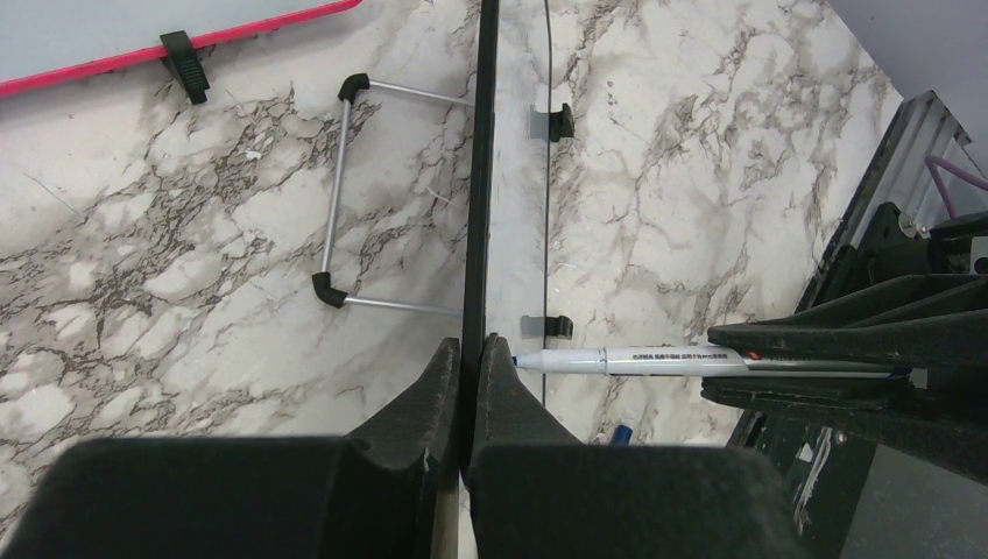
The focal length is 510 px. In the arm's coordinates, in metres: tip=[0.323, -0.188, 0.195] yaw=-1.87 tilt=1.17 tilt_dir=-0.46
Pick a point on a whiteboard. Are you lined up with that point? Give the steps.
Whiteboard: at (66, 40)
Going straight down, the gripper lands at: (380, 388)
Gap right in the picture: about -0.171 m
Gap up in the picture: about 0.164 m
Picture right, in the arm's axes = (cos(yaw), sin(yaw)) = (cos(-1.87), sin(-1.87)) = (-0.295, -0.956)
Picture up, in the arm's axes = (-sin(yaw), cos(yaw)) = (0.956, -0.295)
Move = gap right * picture right + gap up * picture up = -0.171 * (-0.295, -0.956) + 0.164 * (0.956, -0.295) = (0.207, 0.115) m
Target = tip + move = (0.323, -0.188) + (0.207, 0.115) = (0.530, -0.073) m
Length of the move = sqrt(0.207^2 + 0.115^2) = 0.237 m
Lined up (within 0.02 m)? 0.237 >= 0.02, so no
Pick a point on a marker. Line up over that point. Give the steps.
Marker: at (698, 360)
Going straight down, the gripper lands at: (380, 388)
Gap right in the picture: about 0.072 m
Gap up in the picture: about -0.003 m
Picture right, in the arm's axes = (cos(yaw), sin(yaw)) = (cos(-1.87), sin(-1.87)) = (-0.295, -0.956)
Picture up, in the arm's axes = (-sin(yaw), cos(yaw)) = (0.956, -0.295)
Move = gap right * picture right + gap up * picture up = 0.072 * (-0.295, -0.956) + (-0.003) * (0.956, -0.295) = (-0.024, -0.068) m
Target = tip + move = (0.323, -0.188) + (-0.024, -0.068) = (0.299, -0.256) m
Length of the move = sqrt((-0.024)^2 + (-0.068)^2) = 0.072 m
Lined up before the move (within 0.02 m)? 0.072 >= 0.02, so no
